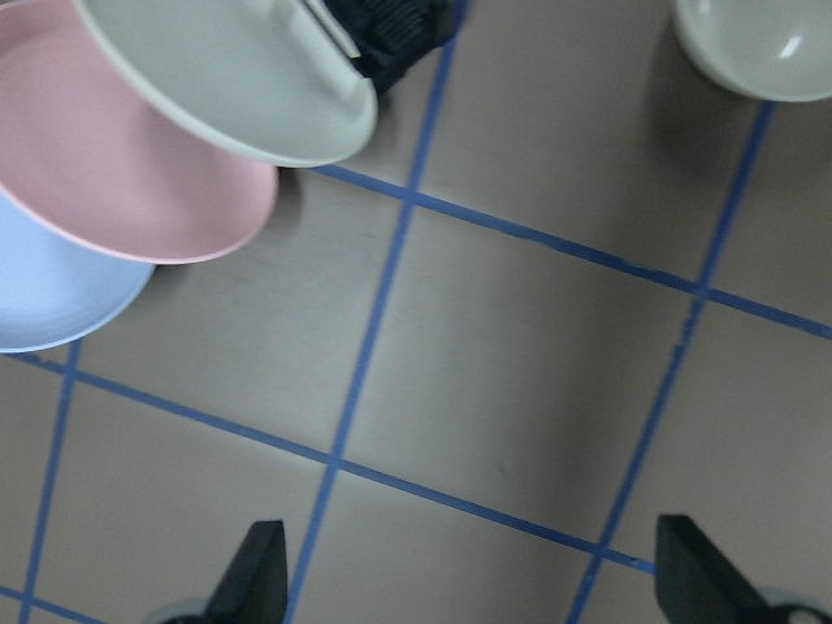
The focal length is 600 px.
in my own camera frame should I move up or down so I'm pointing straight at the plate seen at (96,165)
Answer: up
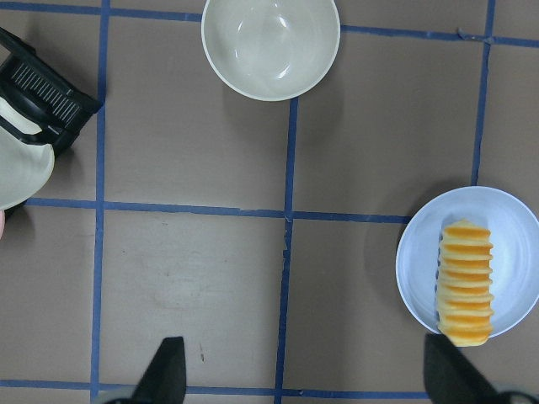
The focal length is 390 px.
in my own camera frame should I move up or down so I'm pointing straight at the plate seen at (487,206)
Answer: up
